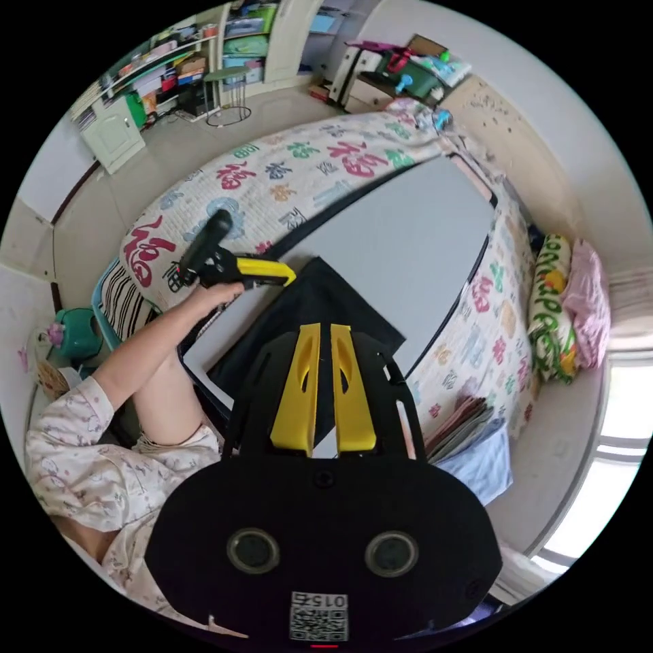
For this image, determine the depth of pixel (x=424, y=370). 69.8 centimetres
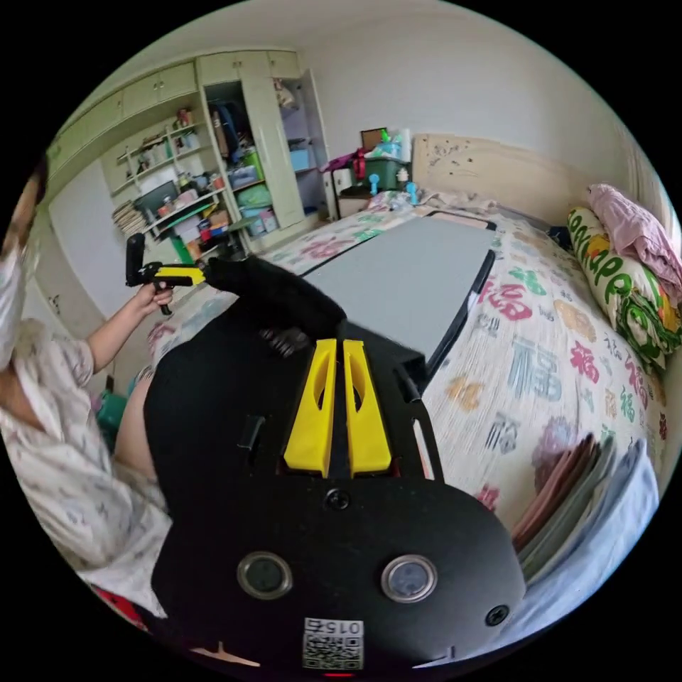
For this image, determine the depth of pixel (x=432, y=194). 157.4 centimetres
